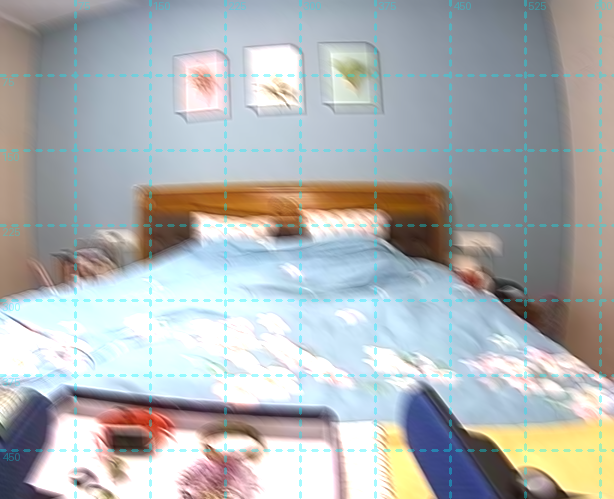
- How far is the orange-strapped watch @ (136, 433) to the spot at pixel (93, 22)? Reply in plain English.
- The orange-strapped watch @ (136, 433) and the spot at pixel (93, 22) sit about 3.13 meters from each other.
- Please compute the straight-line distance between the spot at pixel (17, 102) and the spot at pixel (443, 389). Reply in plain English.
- Straight-line distance, the spot at pixel (17, 102) to the spot at pixel (443, 389): 3.15 meters.
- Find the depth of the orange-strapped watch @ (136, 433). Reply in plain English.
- The range from the camera to the orange-strapped watch @ (136, 433) is 0.36 meters.
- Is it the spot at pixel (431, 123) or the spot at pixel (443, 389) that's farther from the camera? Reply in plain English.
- From the camera's viewpoint, the farther of the spot at pixel (431, 123) and the spot at pixel (443, 389) is the spot at pixel (431, 123).
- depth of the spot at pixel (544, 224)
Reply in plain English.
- Seen from the camera, the spot at pixel (544, 224) lies at a depth of 2.41 meters.
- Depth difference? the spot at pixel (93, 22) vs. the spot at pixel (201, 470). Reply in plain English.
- The difference in camera distance, the spot at pixel (93, 22) minus the spot at pixel (201, 470), is 2.20 meters.
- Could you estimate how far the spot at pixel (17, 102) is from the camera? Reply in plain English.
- The estimated depth of the spot at pixel (17, 102) from the camera is 2.46 meters.
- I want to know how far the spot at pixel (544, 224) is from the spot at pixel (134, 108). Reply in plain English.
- The Euclidean distance from the spot at pixel (544, 224) to the spot at pixel (134, 108) measures 2.71 meters.
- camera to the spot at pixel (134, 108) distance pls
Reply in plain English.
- The image puts the spot at pixel (134, 108) at a depth of 2.56 meters.
